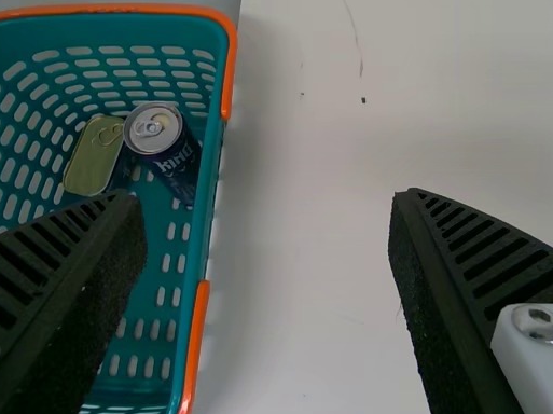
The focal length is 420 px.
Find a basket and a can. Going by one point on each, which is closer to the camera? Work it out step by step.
Basket: pixel (35, 71), depth ≈ 44.4 cm
Can: pixel (157, 134), depth ≈ 37.5 cm
Compare the depths: 37.5 < 44.4
Closer to the camera: can
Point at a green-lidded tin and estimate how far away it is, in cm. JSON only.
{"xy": [97, 168], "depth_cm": 48.2}
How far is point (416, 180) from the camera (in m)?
0.363
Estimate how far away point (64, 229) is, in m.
0.097
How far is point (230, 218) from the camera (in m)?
0.358
